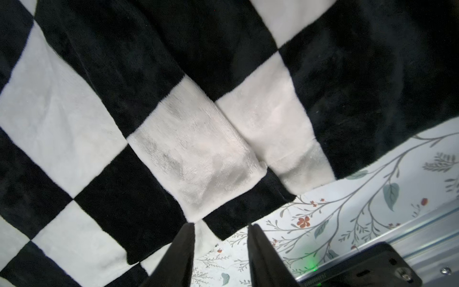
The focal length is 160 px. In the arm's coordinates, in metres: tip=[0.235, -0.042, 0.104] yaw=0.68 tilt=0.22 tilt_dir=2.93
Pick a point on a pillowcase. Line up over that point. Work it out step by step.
Pillowcase: at (199, 149)
Spot straight below the gripper: (236, 162)
Error right in the image: about -0.044 m
Error up in the image: about 0.014 m
Image right, in the arm's axes = (cos(yaw), sin(yaw)) = (cos(0.68), sin(0.68)) = (0.778, 0.629)
Image up, in the arm's axes = (-sin(yaw), cos(yaw)) = (-0.629, 0.778)
Move = error right * image right + error up * image up = -0.044 * (0.778, 0.629) + 0.014 * (-0.629, 0.778) = (-0.043, -0.017) m
New position = tip + move = (0.235, -0.042) + (-0.043, -0.017) = (0.192, -0.059) m
Distance to move = sqrt((-0.043)^2 + (-0.017)^2) = 0.046 m
Lined up to begin with (within 0.02 m)? 0.046 >= 0.02, so no
